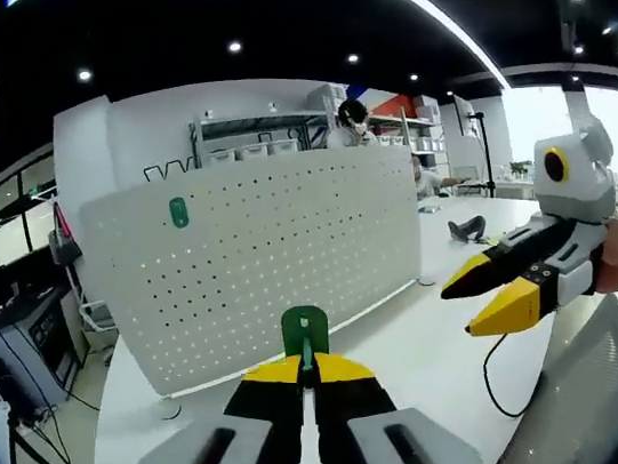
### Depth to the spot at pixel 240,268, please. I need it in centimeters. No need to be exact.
38 centimeters

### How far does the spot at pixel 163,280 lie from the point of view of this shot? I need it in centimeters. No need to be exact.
32 centimeters

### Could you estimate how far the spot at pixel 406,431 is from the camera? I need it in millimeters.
43 millimeters

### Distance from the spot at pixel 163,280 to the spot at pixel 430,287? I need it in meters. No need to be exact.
0.62 meters

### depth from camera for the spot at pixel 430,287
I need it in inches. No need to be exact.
23 inches

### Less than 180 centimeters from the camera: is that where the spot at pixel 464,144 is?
no

